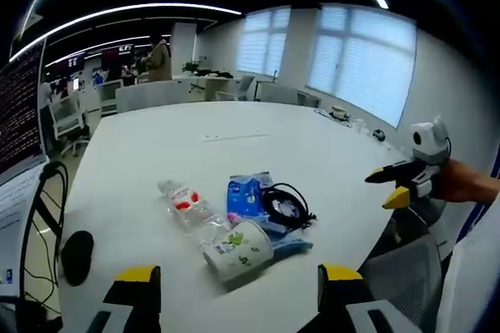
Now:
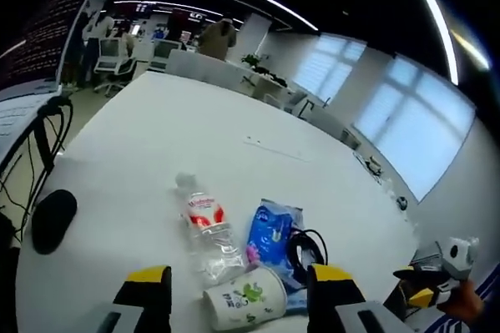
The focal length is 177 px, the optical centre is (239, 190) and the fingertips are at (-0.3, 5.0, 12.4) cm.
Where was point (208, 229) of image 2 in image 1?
[189, 208]
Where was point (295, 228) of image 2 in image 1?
[266, 187]
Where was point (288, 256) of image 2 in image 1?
[264, 209]
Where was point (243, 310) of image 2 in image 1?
[233, 254]
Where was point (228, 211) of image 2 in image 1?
[202, 193]
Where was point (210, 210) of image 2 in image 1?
[187, 196]
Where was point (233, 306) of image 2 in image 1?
[224, 253]
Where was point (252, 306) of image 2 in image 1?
[239, 248]
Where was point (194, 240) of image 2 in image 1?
[187, 224]
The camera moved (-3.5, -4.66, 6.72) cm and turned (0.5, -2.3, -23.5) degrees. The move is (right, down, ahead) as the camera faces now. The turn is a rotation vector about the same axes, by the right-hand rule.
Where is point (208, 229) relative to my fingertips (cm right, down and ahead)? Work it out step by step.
In image 1: (189, 208)
Lens distortion: small
Without the rotation = (189, 208) rotated by (-0.5, 2.3, 23.5) degrees = (193, 190)
Parallax in y = 190 − 229 = -39 px
Pixels from centre = 190 − 190 = 0 px
Depth = (focal length × move down − pixels from centre × move ahead) / parallax = (177 × (-4.66) − 0 × 6.72) / (-39) = (-824.82 − 0) / (-39) = -824.82 / (-39) = 21.1 cm
Right of the camera ≈ -3.9 cm
Down from the camera ≈ 4.7 cm
From the fingertips = (right, down, depth) − fingertips = (-3.9, 4.7, 21.1) − (-0.3, 5.0, 12.4) = (-3.6, -0.3, 8.7) cm
Between the fingers? no
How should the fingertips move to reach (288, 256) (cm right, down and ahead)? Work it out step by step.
In image 1: (264, 209)
Lens distortion: too large to triangulate
Depth ≈ 25.1 cm
Right of the camera ≈ 7.4 cm
Down from the camera ≈ 10.1 cm
From the fingertips = (right, down, depth) − fingertips = (7.4, 10.1, 25.1) − (-0.3, 5.0, 12.4) = (7.7, 5.1, 12.7) cm
Between the fingers? no
